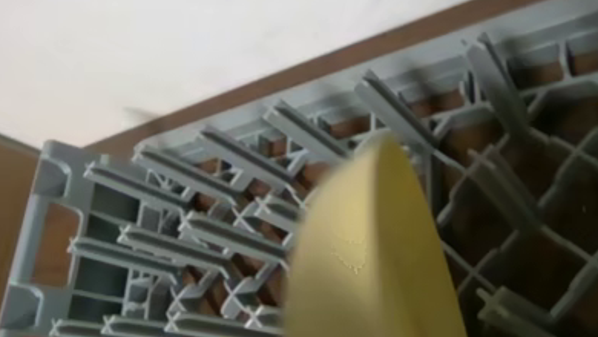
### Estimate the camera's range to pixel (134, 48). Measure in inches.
It's roughly 16.0 inches from the lens.

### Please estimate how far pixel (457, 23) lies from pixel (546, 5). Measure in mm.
It's about 64 millimetres.

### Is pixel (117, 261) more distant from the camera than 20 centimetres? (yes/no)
yes

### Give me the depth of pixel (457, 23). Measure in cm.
It's roughly 31.9 centimetres from the lens.

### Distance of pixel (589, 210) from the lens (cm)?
Close to 22.3 centimetres.

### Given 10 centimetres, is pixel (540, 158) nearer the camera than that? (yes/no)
no

